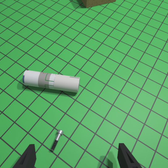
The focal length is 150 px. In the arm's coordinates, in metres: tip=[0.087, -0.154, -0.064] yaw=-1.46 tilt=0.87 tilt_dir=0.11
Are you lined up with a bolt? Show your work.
Bolt: at (57, 139)
Going straight down, the gripper lands at: (76, 152)
Gap right in the picture: about -0.019 m
Gap up in the picture: about 0.012 m
Picture right, in the arm's axes = (cos(yaw), sin(yaw)) = (cos(-1.46), sin(-1.46)) = (0.111, -0.994)
Picture up, in the arm's axes = (-sin(yaw), cos(yaw)) = (0.994, 0.111)
Move = gap right * picture right + gap up * picture up = -0.019 * (0.111, -0.994) + 0.012 * (0.994, 0.111) = (0.010, 0.020) m
Goal = tip + move = (0.087, -0.154) + (0.010, 0.020) = (0.097, -0.134) m
Length of the move = sqrt(0.010^2 + 0.020^2) = 0.022 m
Lined up (within 0.02 m)? 0.022 >= 0.02, so no
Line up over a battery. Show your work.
Battery: at (51, 81)
Going straight down, the gripper lands at: (76, 152)
Gap right in the picture: about -0.028 m
Gap up in the picture: about 0.073 m
Picture right, in the arm's axes = (cos(yaw), sin(yaw)) = (cos(-1.46), sin(-1.46)) = (0.111, -0.994)
Picture up, in the arm's axes = (-sin(yaw), cos(yaw)) = (0.994, 0.111)
Move = gap right * picture right + gap up * picture up = -0.028 * (0.111, -0.994) + 0.073 * (0.994, 0.111) = (0.069, 0.036) m
Goal = tip + move = (0.087, -0.154) + (0.069, 0.036) = (0.156, -0.118) m
Length of the move = sqrt(0.069^2 + 0.036^2) = 0.078 m
Lined up before the move (within 0.02 m)? 0.078 >= 0.02, so no
